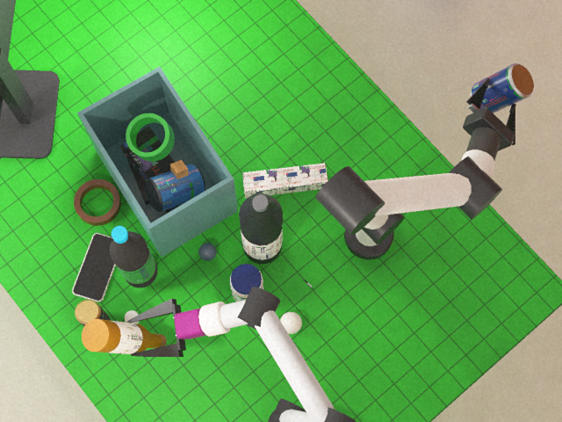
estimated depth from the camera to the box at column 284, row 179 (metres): 2.13
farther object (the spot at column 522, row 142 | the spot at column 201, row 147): spot at column 522, row 142
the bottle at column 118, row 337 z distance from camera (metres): 1.77
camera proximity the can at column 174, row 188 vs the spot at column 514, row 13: can at column 174, row 188
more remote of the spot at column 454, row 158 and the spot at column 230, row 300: spot at column 454, row 158
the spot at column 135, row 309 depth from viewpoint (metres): 2.08
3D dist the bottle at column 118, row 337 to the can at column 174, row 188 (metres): 0.36
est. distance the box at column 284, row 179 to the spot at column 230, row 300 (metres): 0.29
